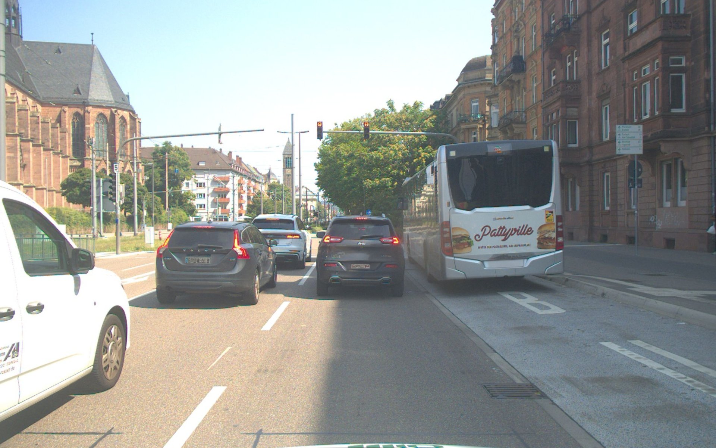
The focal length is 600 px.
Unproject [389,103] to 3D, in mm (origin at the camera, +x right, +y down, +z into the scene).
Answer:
(3255, -13932, 75718)

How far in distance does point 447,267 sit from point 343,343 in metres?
4.99

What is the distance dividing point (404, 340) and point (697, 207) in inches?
759

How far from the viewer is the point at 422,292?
1329 centimetres

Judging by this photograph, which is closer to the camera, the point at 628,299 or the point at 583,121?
the point at 628,299

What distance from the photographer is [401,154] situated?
6785cm

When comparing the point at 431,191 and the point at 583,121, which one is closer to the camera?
the point at 431,191

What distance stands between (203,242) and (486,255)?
557cm

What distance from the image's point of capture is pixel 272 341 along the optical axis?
25.6ft

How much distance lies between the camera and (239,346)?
7.45 metres

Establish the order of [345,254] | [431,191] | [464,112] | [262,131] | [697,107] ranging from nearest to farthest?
[345,254]
[431,191]
[697,107]
[262,131]
[464,112]

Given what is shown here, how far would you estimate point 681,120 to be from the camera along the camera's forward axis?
23.1 meters

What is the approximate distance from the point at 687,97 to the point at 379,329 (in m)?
19.9

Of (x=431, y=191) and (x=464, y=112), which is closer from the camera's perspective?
(x=431, y=191)

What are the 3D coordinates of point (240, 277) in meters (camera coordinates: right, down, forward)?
(-2.15, 0.94, 10.50)

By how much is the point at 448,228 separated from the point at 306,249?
8152 mm

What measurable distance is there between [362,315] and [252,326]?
207 cm

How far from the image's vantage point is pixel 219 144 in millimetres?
29060

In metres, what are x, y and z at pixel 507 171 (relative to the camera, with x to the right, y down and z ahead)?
(2.92, -0.94, 12.20)

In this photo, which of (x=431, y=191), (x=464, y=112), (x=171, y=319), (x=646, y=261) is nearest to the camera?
(x=171, y=319)

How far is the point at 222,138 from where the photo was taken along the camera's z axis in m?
29.2

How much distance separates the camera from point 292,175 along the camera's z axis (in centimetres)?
5047

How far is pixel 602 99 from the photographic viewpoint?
31917 mm
